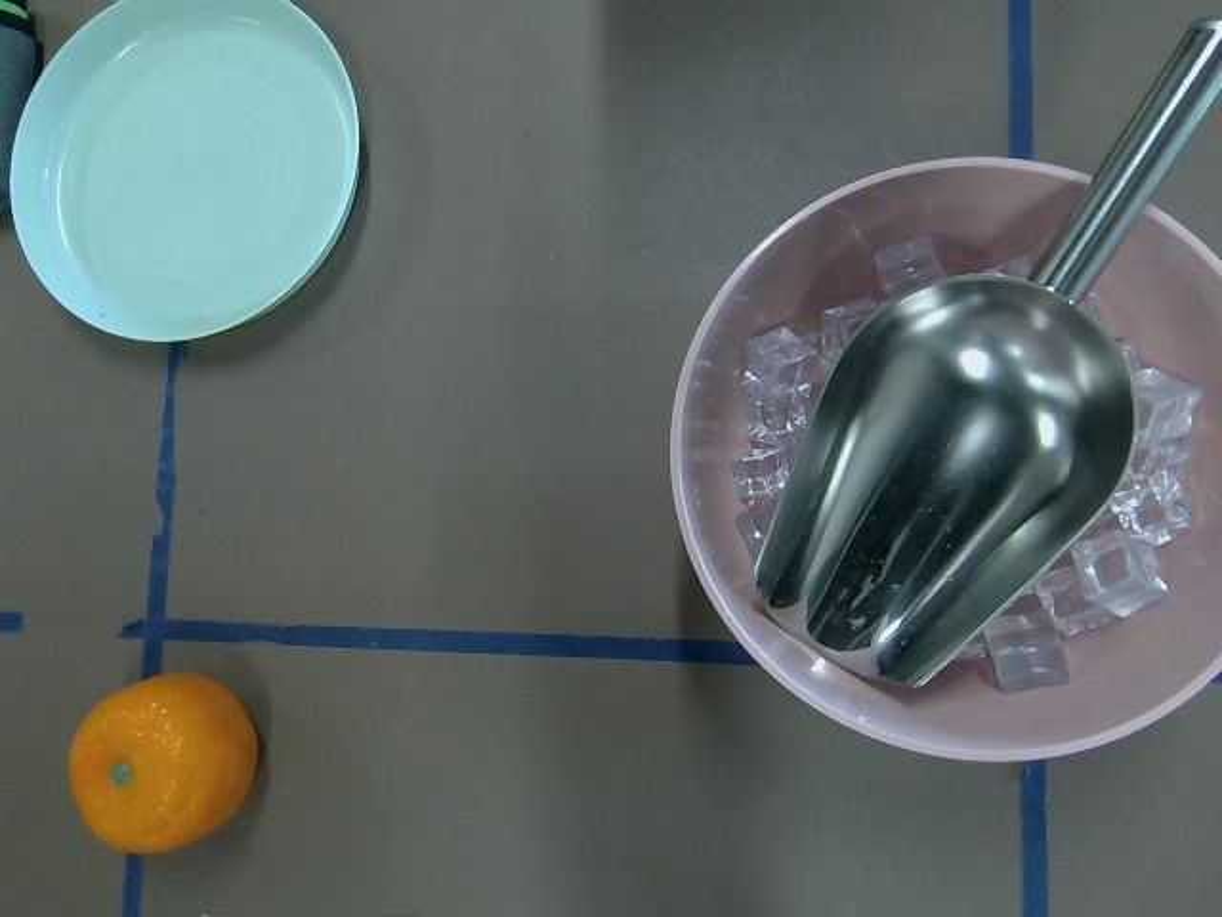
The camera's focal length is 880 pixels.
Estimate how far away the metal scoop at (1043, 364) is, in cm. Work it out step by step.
True size ≈ 7.8 cm
Opposite edges: (959, 278), (1130, 453)
Size in pixels = √((1130 - 959)² + (453 - 278)²) = 245 px
Depth = focal length × true size / size in pixels = 880 × 7.8 / 245 = 28.0 cm
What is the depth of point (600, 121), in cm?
42.6
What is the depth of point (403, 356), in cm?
42.7
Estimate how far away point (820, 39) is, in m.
0.415
